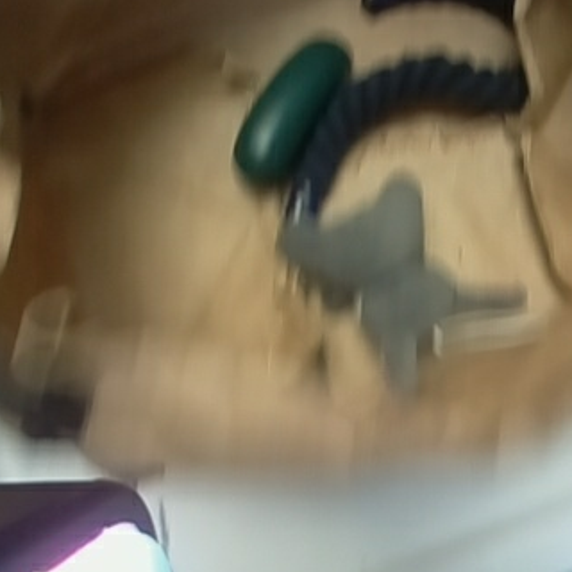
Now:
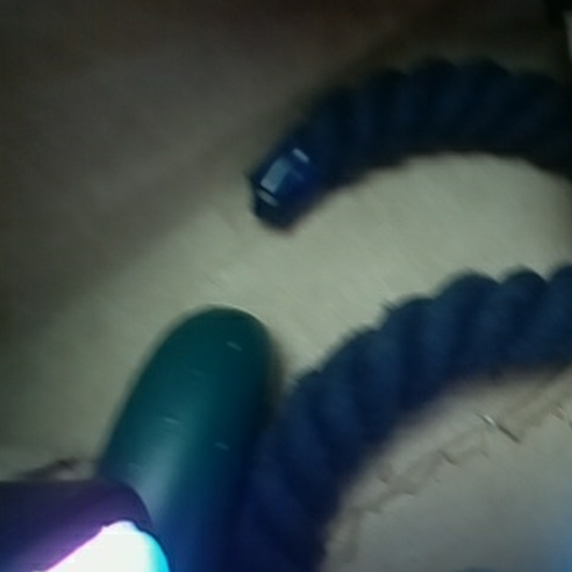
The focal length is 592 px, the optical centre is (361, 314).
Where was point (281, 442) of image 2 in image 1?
[345, 92]
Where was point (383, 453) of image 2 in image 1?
[384, 127]
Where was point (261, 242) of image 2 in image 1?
[359, 17]
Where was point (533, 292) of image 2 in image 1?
[467, 64]
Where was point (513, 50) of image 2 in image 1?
out of view
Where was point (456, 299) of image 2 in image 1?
[434, 55]
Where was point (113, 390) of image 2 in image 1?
[274, 61]
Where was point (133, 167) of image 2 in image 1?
out of view
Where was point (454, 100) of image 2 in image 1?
out of view
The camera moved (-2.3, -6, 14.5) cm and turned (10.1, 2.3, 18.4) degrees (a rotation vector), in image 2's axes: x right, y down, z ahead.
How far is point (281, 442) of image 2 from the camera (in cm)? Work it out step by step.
In image 1: (345, 92)
Lens distortion: small
With the camera's turn undone = (345, 92) rotated by (-10.1, -2.3, -18.4) degrees = (273, 222)
Parallax in y = 222 - 442 = -220 px
Pixels from centre = 222 - 314 = -92 px
Depth = (focal length * move down - pixels from centre * move ahead) / parallax = (592 * (-6) - (-92) * 14.5) / (-220) = (-3552 - (-1334)) / (-220) = -2218 / (-220) = 10.1 cm
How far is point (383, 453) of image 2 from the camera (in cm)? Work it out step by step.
In image 1: (384, 127)
Lens distortion: small
With the camera's turn undone = (384, 127) rotated by (-10.1, -2.3, -18.4) degrees = (318, 241)
Parallax in y = 241 - 453 = -212 px
Pixels from centre = 241 - 314 = -73 px
Depth = (focal length * move down - pixels from centre * move ahead) / parallax = (592 * (-6) - (-73) * 14.5) / (-212) = (-3552 - (-1058.5)) / (-212) = -2493.5 / (-212) = 11.8 cm
